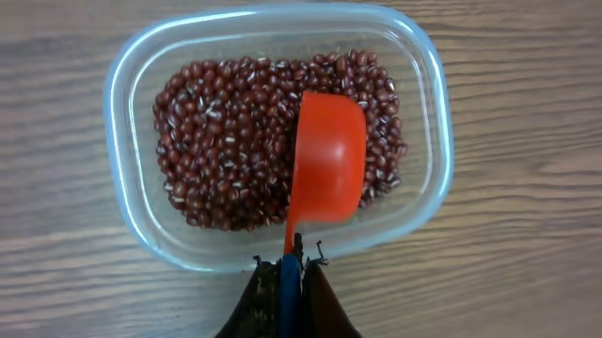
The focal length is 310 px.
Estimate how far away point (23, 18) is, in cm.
18.0
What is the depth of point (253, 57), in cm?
16.0
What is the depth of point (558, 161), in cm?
26.0
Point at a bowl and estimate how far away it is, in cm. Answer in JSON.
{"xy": [275, 31], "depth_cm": 14.7}
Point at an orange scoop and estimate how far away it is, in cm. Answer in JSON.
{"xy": [331, 130], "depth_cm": 12.2}
